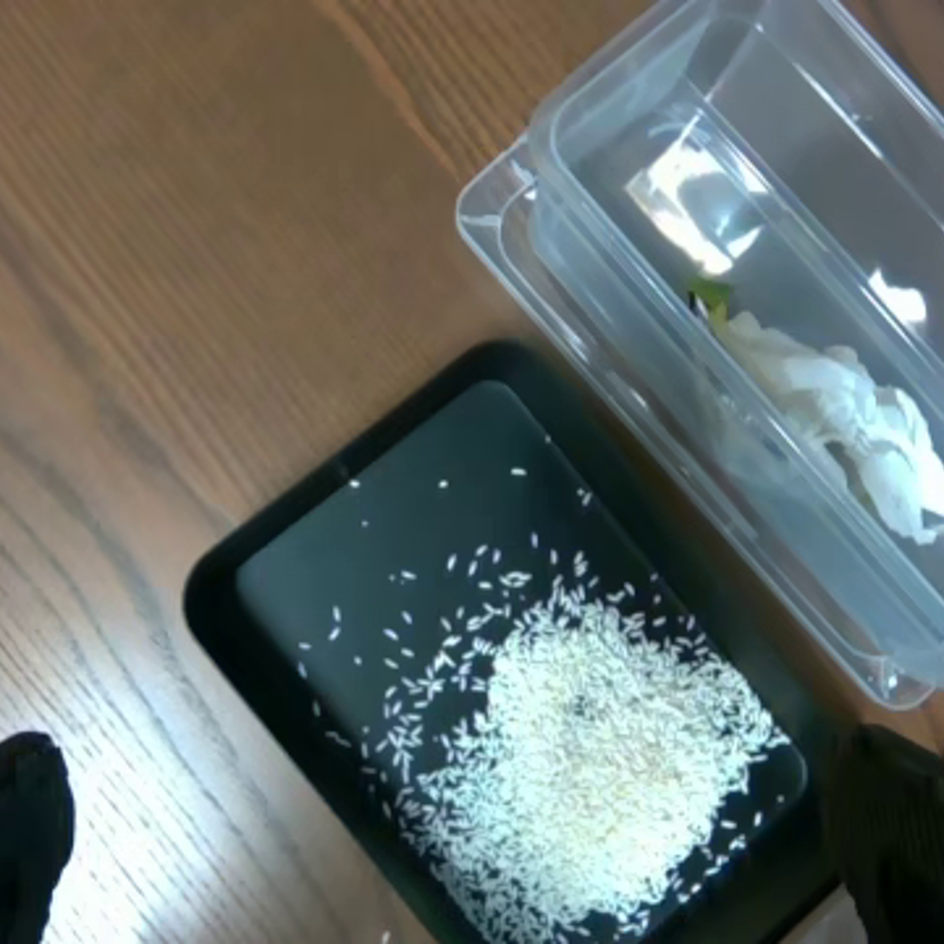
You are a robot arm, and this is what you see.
measured fingertip distance to the black tray at x=483, y=468: 30.8 cm.
